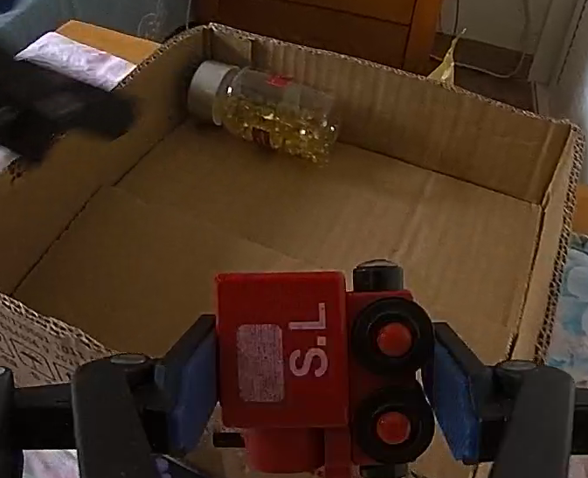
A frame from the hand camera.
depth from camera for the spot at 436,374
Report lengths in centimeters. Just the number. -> 12.1
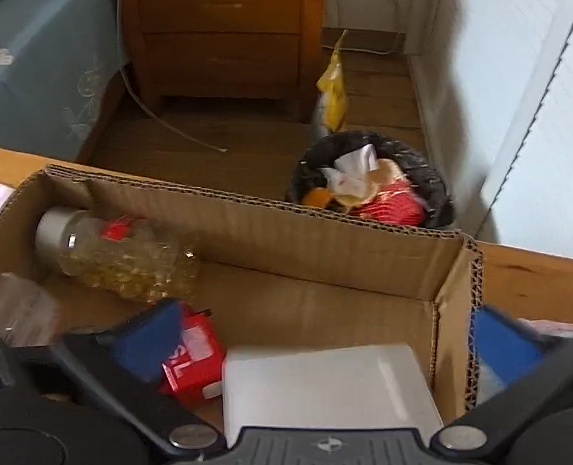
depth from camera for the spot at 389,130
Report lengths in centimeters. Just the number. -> 119.1
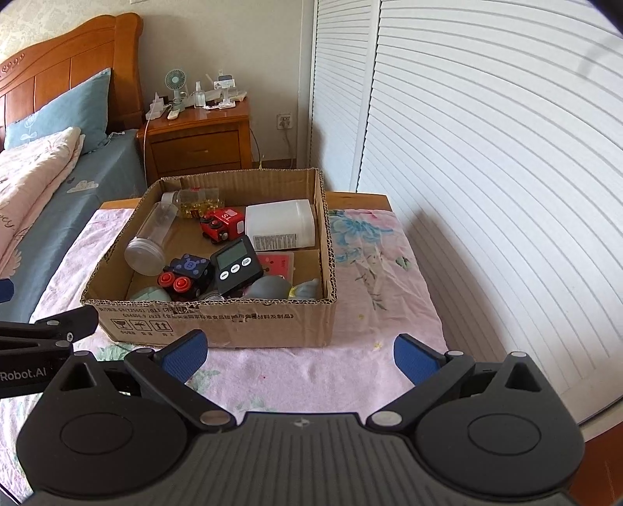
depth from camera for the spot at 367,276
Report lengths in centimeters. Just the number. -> 36.1
